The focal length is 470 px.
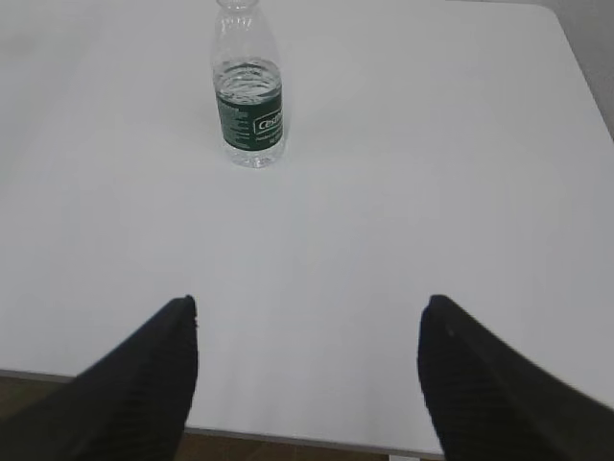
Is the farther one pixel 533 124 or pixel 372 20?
pixel 372 20

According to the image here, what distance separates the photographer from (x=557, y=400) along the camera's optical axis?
0.241 ft

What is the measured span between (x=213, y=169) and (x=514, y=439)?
0.417m

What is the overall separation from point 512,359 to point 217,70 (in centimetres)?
36.1

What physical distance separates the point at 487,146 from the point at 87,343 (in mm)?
408

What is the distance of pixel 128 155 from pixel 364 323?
0.286m

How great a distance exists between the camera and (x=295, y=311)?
36.8 cm

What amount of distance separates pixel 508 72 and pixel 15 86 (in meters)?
0.570

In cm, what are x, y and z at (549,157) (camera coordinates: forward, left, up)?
(48.0, -24.3, 5.7)

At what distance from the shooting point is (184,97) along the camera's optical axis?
53.0 centimetres

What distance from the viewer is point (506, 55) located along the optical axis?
591mm

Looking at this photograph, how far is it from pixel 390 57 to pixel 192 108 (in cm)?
25.2

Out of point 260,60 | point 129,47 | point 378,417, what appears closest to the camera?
point 378,417

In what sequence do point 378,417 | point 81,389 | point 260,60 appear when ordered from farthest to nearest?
point 260,60
point 378,417
point 81,389

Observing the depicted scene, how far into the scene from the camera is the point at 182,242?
408 millimetres

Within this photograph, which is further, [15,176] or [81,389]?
[15,176]

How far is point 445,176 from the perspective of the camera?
46.1cm

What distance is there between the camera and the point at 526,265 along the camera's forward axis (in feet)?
1.305

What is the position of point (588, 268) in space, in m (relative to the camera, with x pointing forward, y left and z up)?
(0.397, -0.234, -0.046)

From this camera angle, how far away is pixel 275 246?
407 millimetres

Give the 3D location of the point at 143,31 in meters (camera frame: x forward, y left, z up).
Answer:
(0.609, 0.213, 0.234)

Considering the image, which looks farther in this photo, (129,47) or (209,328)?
(129,47)

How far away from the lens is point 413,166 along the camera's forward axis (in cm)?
47.0
